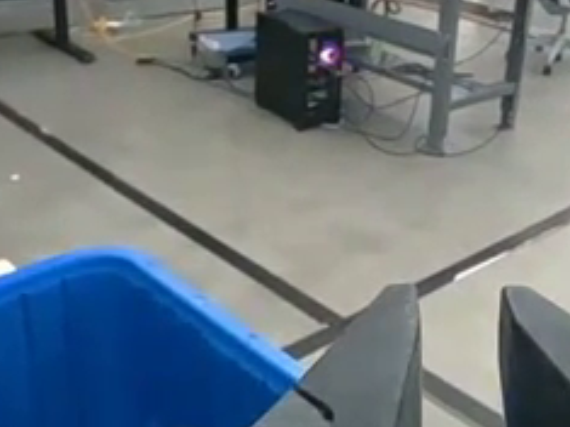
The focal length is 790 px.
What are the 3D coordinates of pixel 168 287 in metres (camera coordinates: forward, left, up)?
(0.628, 0.086, -0.056)

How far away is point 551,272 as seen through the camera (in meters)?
2.696

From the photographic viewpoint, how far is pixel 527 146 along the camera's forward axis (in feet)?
12.339

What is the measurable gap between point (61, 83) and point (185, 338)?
405.0 cm

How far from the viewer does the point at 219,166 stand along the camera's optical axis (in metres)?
3.507

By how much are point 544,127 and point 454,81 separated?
691mm

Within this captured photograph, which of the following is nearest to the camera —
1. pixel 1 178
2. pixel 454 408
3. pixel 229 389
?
pixel 229 389

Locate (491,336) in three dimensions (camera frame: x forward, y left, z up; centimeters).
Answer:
(236.6, -63.1, -37.3)

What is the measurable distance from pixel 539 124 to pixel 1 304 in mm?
3799

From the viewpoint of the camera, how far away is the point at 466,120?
13.102 feet

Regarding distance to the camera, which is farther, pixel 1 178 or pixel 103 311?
pixel 1 178

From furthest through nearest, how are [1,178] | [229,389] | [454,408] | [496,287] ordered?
[1,178]
[496,287]
[454,408]
[229,389]

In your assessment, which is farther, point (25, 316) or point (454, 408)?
point (454, 408)

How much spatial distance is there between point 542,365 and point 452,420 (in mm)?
2046

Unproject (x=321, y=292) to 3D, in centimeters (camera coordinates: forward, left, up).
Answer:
(258.3, -12.6, -25.3)

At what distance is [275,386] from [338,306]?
1.984 m

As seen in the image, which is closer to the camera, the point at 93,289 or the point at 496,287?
the point at 93,289

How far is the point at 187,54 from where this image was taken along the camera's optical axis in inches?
196.81

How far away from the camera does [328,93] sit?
3.860 m

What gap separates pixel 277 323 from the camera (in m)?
2.423

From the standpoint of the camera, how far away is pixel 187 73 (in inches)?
184.01

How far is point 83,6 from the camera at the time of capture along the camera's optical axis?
5.361 meters
